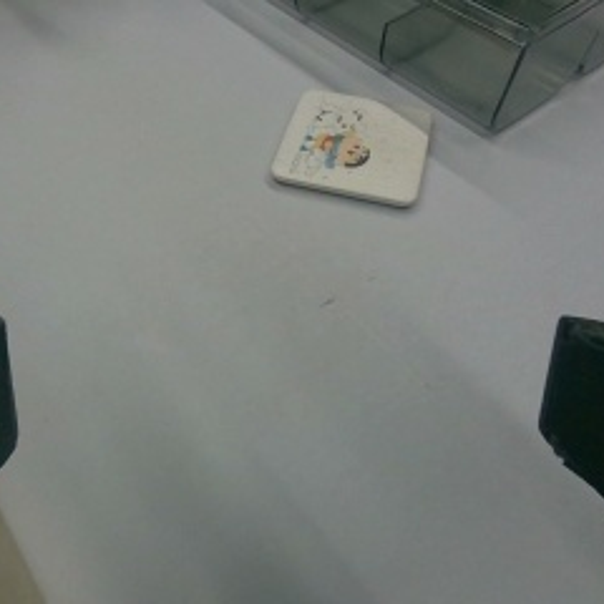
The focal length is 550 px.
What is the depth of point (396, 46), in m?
0.239
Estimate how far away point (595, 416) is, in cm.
8.2
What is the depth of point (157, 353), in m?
0.181
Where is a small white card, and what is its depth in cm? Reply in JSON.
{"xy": [353, 149], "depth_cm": 22.2}
